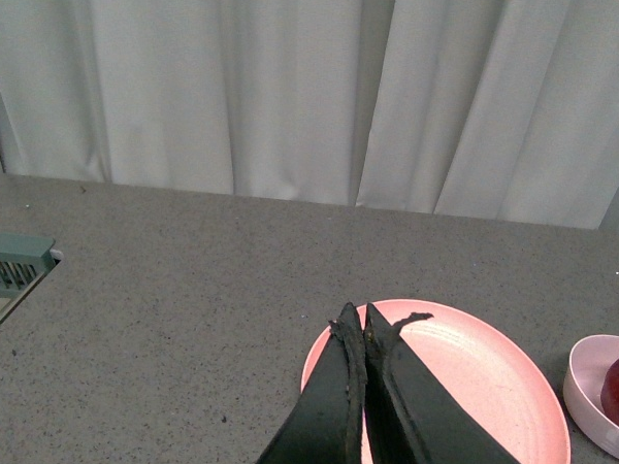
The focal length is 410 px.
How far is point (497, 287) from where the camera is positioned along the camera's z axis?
1.706 feet

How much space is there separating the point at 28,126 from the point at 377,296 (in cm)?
59.4

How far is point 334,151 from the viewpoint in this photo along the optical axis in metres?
0.621

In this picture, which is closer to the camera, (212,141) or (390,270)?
(390,270)

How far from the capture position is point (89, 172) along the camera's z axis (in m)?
0.695

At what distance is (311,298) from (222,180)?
0.285m

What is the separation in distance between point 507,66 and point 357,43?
0.626 feet

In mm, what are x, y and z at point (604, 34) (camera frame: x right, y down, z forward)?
(359, -241, 499)

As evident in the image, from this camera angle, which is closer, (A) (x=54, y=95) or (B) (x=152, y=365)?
(B) (x=152, y=365)

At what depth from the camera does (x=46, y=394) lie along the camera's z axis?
0.370 m

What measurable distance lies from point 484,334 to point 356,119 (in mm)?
346

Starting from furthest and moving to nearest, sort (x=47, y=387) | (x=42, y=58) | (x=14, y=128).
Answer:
(x=14, y=128), (x=42, y=58), (x=47, y=387)

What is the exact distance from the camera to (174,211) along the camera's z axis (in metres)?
0.627

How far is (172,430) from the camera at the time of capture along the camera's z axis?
345 millimetres

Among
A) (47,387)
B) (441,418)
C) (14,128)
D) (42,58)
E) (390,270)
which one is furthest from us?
(14,128)

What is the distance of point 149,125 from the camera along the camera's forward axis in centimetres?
62.8

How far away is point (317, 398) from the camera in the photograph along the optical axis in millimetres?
68

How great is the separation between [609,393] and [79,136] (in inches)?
30.12

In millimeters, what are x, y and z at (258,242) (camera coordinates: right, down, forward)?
(-71, 15, 572)

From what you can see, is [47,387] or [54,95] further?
[54,95]

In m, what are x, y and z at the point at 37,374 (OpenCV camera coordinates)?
(-0.258, 0.136, 0.387)

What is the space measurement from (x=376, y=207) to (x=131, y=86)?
0.407 metres

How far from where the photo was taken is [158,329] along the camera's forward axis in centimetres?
43.8
